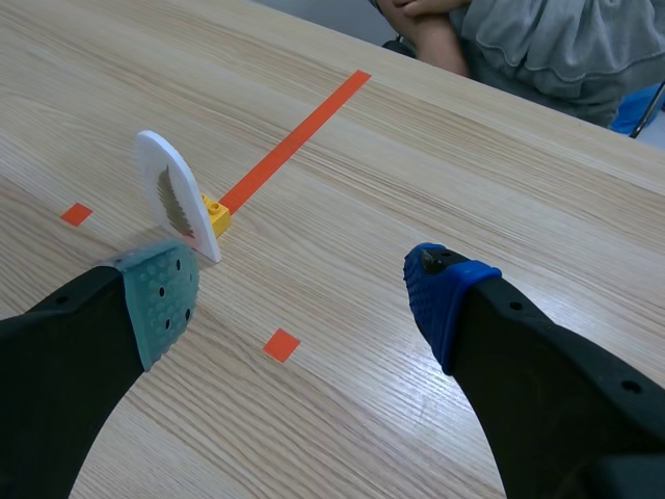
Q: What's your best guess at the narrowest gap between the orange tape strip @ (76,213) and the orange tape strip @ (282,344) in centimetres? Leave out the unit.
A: 20.1
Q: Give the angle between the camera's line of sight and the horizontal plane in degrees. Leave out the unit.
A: 56
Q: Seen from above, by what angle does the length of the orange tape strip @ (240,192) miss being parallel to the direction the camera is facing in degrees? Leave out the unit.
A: 29
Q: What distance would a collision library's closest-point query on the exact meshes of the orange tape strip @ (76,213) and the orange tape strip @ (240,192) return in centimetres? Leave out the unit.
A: 11.0
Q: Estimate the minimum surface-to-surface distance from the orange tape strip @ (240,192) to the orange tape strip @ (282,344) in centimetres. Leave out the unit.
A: 12.2
